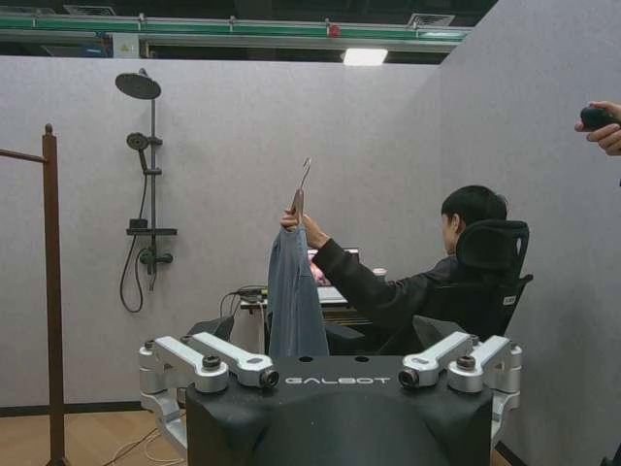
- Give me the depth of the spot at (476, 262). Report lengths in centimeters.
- about 108.1 cm
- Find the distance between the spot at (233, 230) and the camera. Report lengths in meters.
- about 2.338 m
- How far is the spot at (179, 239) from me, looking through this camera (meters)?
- about 2.317 m
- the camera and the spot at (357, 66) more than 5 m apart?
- no
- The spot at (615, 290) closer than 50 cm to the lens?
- no
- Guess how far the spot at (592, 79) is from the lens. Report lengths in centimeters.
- about 125.3 cm
